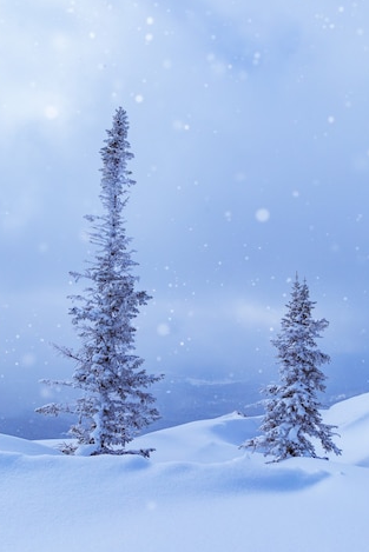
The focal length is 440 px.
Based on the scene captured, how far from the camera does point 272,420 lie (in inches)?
832

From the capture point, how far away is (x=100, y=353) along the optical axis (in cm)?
1676

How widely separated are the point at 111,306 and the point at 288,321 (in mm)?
9086

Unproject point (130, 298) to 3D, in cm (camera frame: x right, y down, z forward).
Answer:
(-211, 86, 1721)

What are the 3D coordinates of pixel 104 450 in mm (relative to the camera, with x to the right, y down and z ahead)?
(-2937, 6383, 16658)

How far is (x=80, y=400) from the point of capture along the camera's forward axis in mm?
16817

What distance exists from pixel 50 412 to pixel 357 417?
41.0 metres

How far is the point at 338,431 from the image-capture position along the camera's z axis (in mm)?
47407

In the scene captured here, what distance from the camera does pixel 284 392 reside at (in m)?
20.8

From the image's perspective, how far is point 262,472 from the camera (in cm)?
769

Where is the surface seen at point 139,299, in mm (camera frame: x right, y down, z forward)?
(-1770, 924, 17461)

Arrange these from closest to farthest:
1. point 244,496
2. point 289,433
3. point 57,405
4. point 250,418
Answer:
point 244,496, point 57,405, point 289,433, point 250,418

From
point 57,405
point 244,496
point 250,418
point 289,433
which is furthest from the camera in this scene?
point 250,418

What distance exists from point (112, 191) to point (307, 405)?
13.1m

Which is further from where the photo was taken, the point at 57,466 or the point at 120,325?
the point at 120,325

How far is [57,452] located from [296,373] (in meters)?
11.3

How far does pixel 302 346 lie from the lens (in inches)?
822

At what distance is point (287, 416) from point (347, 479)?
13.0m

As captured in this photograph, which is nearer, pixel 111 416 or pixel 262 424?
pixel 111 416

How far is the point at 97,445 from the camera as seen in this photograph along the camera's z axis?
54.2 feet

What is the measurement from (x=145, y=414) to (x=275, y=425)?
727 centimetres

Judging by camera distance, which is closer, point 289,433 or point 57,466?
point 57,466

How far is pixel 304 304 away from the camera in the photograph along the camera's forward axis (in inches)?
846
